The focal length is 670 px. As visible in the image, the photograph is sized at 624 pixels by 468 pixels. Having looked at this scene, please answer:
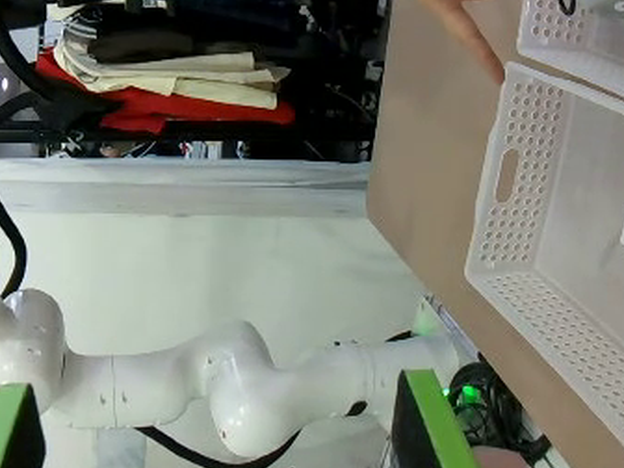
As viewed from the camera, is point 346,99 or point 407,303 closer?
point 407,303

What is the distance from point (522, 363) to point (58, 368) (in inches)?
22.27

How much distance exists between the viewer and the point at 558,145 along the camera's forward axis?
0.615 meters

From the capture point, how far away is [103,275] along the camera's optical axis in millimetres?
1926

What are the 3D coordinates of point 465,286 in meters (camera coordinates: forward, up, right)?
(0.800, -0.064, 0.185)

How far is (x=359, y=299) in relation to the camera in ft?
7.303

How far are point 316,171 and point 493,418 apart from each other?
5.739 ft

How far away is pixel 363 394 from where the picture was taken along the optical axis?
0.998 m

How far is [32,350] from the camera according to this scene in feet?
2.540

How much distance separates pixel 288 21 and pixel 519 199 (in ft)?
4.706

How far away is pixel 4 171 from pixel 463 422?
1808mm

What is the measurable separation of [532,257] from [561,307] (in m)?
0.078

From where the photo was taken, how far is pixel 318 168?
8.644 feet

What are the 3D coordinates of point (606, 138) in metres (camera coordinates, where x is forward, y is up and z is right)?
(0.554, 0.080, 0.261)

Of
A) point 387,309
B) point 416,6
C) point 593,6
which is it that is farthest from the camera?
point 387,309

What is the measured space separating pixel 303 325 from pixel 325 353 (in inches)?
46.12

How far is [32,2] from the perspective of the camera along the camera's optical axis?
0.625 meters

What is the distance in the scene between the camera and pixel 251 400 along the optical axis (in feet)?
2.977

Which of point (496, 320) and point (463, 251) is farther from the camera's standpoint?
point (463, 251)

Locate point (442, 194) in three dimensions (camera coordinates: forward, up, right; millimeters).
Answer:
(848, 49, 167)

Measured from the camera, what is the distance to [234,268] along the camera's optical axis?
2.043m

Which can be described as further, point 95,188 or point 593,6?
point 95,188

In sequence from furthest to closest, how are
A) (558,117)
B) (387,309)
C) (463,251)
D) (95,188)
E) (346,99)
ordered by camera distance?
(346,99)
(387,309)
(95,188)
(463,251)
(558,117)
